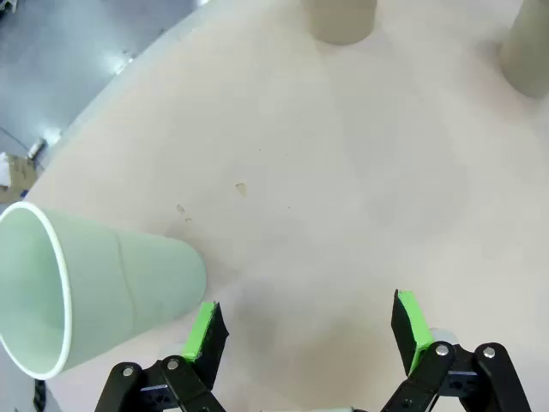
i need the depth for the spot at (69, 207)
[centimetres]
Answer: 30.3
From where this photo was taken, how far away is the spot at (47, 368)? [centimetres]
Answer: 10.8
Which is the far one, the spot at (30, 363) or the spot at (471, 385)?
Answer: spot at (30, 363)
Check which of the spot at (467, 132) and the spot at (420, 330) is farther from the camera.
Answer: spot at (467, 132)
